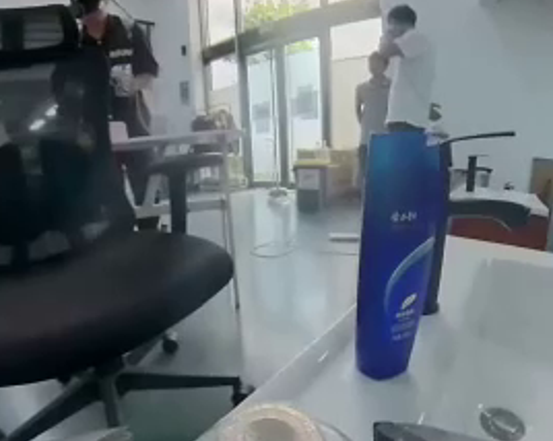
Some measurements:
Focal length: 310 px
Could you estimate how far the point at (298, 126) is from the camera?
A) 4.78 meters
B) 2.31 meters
A
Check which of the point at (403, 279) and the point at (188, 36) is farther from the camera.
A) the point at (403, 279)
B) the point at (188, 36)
B
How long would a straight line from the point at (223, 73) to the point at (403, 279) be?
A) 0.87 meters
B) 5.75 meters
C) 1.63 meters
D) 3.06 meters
B
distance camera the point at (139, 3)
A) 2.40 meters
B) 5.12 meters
B
